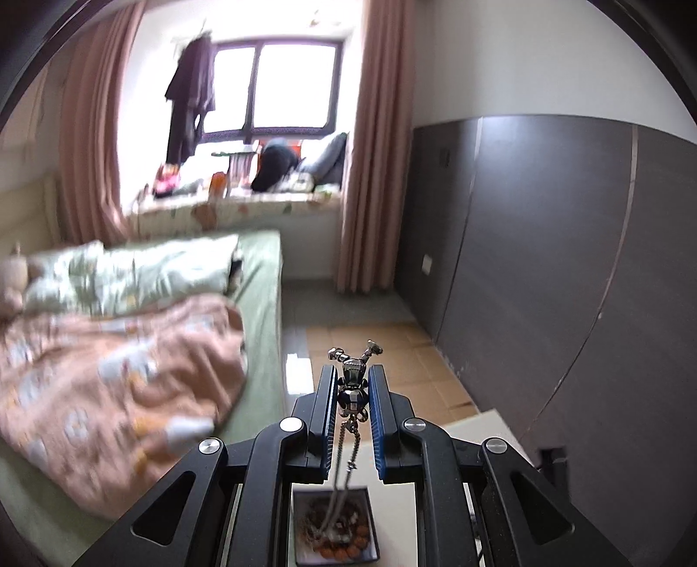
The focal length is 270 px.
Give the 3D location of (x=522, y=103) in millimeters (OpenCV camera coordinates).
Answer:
(636, -741, 630)

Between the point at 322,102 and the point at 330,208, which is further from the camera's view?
the point at 322,102

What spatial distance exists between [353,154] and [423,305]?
97.3 centimetres

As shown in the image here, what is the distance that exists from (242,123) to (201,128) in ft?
1.763

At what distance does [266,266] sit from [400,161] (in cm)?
104.0

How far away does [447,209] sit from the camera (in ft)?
4.075

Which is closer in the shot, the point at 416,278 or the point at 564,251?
the point at 564,251

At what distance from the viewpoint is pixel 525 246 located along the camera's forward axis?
0.774 m

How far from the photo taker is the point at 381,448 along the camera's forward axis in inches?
2.84

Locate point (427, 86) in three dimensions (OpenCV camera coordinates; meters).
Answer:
(0.477, -1.353, 1.220)

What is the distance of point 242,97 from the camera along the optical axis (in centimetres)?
183.0

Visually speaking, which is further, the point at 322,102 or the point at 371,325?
the point at 322,102

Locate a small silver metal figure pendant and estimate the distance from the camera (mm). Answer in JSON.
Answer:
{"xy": [353, 383], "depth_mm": 122}

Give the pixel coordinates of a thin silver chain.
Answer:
(344, 462)

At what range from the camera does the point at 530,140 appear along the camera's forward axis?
65.0 cm

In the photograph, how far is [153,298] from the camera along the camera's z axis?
2.181 ft

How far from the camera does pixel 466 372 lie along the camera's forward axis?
114.0 cm

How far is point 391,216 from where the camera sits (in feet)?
5.355

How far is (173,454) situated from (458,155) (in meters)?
1.453
